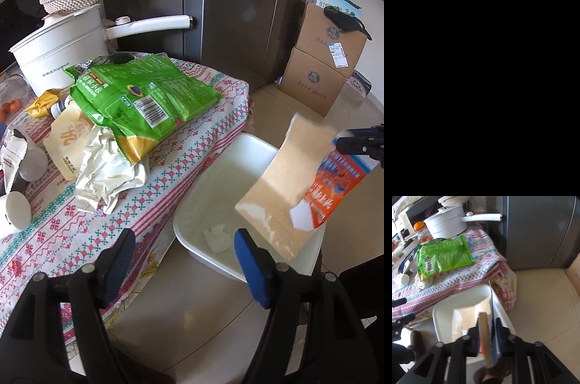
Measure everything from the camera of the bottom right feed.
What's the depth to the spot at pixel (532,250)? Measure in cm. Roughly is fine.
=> 44 centimeters
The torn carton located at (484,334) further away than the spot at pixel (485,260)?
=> No
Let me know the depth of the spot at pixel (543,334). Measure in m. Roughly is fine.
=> 0.40 meters
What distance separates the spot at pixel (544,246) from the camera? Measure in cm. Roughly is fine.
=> 41 centimeters
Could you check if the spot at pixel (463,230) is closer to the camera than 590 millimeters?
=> Yes
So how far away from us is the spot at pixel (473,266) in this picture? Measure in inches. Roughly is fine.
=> 10 inches
